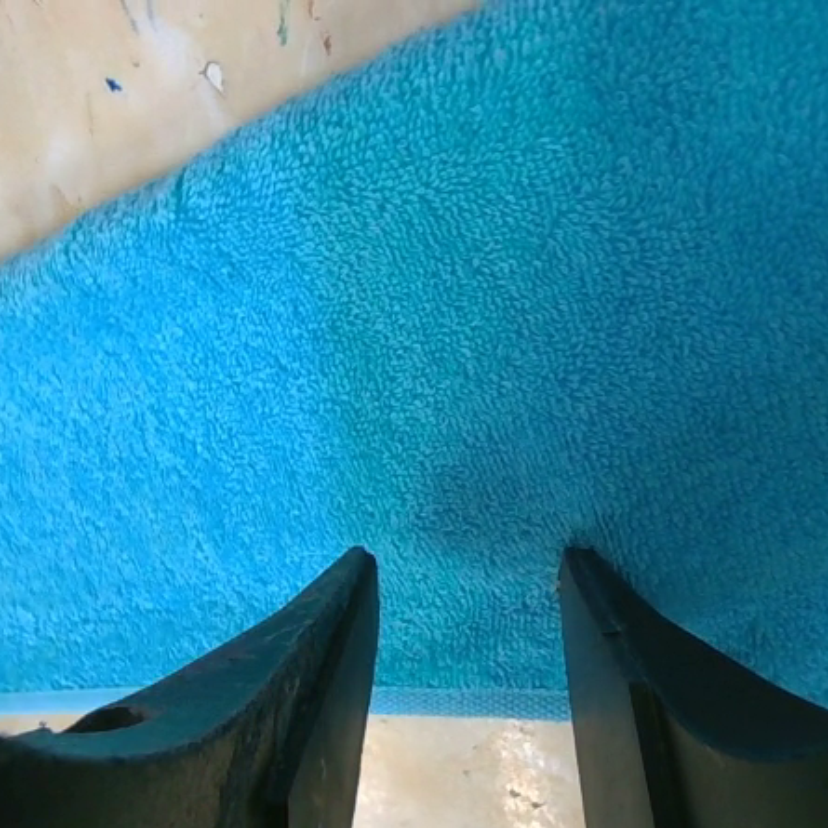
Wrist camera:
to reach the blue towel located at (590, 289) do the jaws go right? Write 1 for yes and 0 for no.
1
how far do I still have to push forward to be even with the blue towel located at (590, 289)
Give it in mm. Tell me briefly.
Close to 22mm.
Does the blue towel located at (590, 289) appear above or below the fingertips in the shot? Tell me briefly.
In the shot, the blue towel located at (590, 289) is above the fingertips.
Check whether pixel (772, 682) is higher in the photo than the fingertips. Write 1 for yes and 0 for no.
0.
